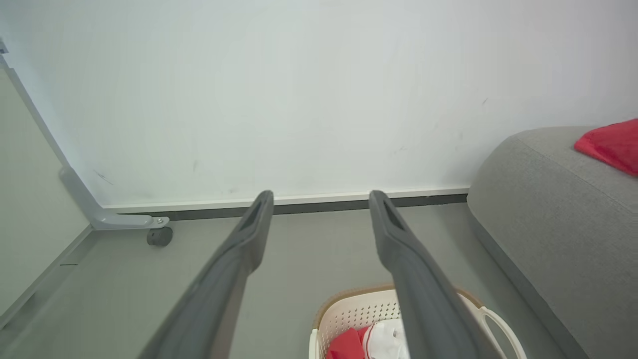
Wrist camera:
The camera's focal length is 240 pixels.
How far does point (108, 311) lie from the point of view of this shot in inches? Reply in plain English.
Looks like 20.7 inches.
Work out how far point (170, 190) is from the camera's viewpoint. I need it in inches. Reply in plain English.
Approximately 27.3 inches.
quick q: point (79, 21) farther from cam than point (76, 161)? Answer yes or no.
No.
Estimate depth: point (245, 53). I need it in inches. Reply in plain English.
It's 20.3 inches away.
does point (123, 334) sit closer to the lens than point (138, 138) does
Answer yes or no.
Yes.
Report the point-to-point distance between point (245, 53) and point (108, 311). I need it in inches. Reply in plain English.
About 26.1 inches.
